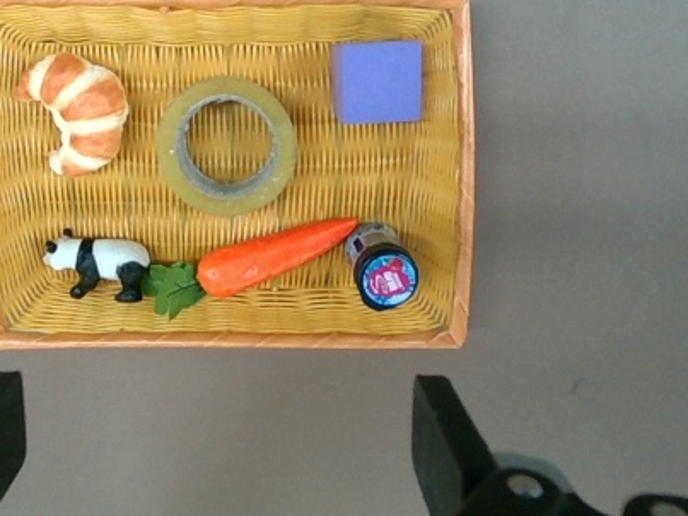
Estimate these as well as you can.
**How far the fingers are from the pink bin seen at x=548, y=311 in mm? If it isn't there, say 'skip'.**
skip

**Point to the yellow tray, then give the depth in mm. If it isn't there, say 'skip'.**
x=214, y=340, 537 millimetres

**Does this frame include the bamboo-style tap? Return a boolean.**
false

**Find the tape and give the pixel. If it isn't there, say 'skip'.**
x=224, y=144

